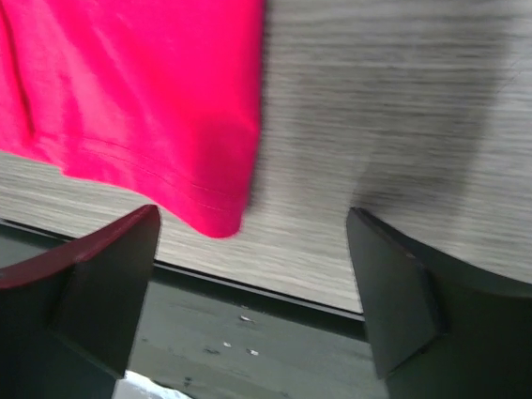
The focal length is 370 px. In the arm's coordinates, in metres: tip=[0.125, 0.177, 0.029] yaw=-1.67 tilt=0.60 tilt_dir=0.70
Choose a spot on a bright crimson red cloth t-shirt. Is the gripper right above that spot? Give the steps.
Bright crimson red cloth t-shirt: pixel (109, 63)
Where the gripper would land: (270, 195)
Error right in the picture ≈ -0.076 m
Error up in the picture ≈ 0.053 m
Picture right, in the arm's axes = (cos(yaw), sin(yaw)) = (cos(-1.67), sin(-1.67)) = (-0.099, -0.995)
Picture up, in the arm's axes = (-sin(yaw), cos(yaw)) = (0.995, -0.099)
Move = error right × picture right + error up × picture up = -0.076 × (-0.099, -0.995) + 0.053 × (0.995, -0.099) = (0.060, 0.070) m
Target = tip + move = (0.125, 0.177) + (0.060, 0.070) = (0.185, 0.247) m
Length of the move = √(0.060² + 0.070²) = 0.092 m
Lined up (within 0.02 m)? 0.092 ≥ 0.02, so no
